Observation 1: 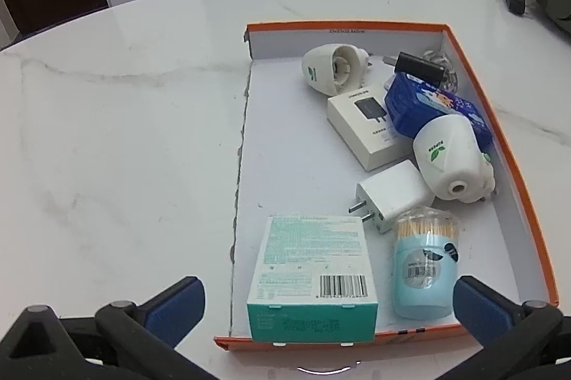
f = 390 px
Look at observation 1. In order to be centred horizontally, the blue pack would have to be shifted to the left.
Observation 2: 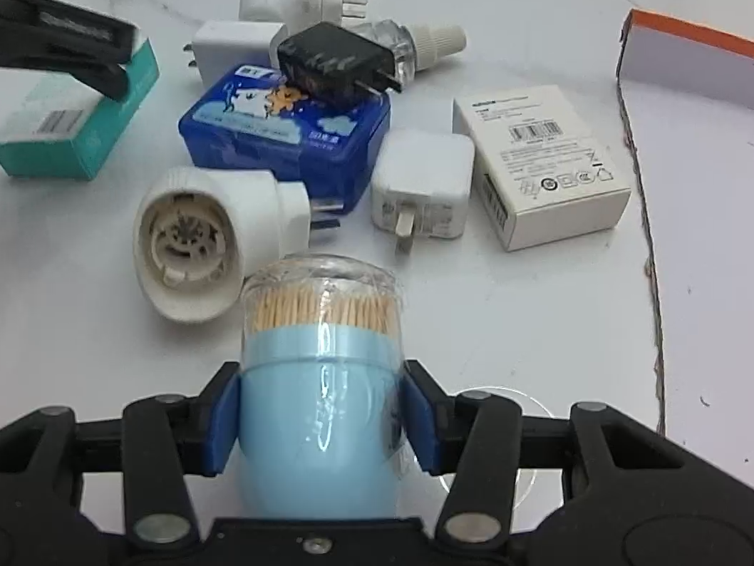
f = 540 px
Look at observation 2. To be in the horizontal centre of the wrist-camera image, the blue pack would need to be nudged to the right.
